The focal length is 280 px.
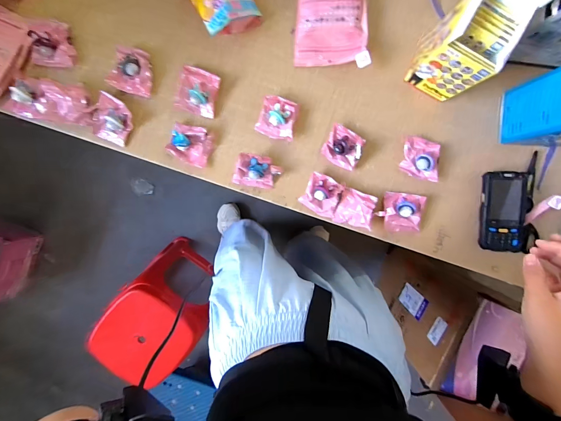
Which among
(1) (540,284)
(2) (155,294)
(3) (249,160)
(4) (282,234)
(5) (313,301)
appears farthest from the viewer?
(4) (282,234)

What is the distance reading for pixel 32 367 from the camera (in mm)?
1389

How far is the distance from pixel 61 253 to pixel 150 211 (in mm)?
446

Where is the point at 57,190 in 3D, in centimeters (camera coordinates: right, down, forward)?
(-93.7, -8.5, 118.7)

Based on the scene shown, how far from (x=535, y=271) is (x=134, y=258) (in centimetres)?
140.9

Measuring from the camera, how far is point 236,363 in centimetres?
39.1

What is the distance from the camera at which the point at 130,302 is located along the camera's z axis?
2.777 feet

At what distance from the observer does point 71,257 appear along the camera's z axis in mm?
1300

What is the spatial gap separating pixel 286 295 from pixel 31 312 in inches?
60.68

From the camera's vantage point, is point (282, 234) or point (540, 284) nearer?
point (540, 284)

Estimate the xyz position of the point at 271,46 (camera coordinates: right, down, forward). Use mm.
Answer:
(-18, -311, 536)

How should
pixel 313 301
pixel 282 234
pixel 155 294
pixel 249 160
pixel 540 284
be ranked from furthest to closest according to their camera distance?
1. pixel 282 234
2. pixel 155 294
3. pixel 249 160
4. pixel 313 301
5. pixel 540 284

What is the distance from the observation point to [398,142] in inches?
21.40

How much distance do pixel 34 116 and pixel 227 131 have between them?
0.355m

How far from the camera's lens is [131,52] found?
1.678 feet

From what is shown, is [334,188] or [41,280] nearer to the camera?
[334,188]

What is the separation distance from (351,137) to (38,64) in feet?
1.959

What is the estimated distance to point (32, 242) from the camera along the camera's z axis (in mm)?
1166

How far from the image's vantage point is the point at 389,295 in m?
1.110

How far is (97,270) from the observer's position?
1339 millimetres

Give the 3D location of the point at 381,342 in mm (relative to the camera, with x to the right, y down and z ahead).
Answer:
(152, 198, 422)

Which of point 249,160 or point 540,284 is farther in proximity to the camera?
point 249,160

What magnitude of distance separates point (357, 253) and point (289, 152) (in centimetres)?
82.2
